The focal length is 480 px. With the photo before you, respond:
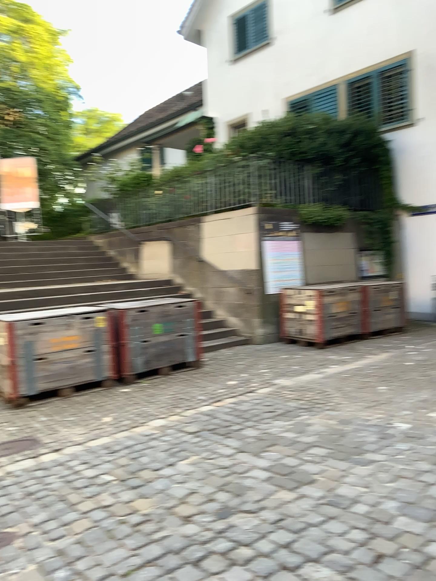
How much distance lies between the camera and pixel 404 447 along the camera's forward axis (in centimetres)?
337

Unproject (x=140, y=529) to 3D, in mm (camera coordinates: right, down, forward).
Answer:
(-410, 1315, 2596)

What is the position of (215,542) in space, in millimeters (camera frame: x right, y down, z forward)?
(-7, 1274, 2381)

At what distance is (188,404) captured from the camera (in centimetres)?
496

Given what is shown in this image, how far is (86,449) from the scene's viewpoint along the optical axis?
3.87 meters

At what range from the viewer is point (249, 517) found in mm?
2588

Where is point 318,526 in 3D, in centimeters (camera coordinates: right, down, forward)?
(51, 122, 243)

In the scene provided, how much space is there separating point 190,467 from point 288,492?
79cm

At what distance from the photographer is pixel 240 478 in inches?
122

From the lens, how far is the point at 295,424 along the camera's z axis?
4.05m

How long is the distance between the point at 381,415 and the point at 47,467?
2.71 metres

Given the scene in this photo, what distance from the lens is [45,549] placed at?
2.47m

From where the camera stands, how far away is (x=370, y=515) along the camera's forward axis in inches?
98.4

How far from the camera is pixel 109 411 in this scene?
16.2ft
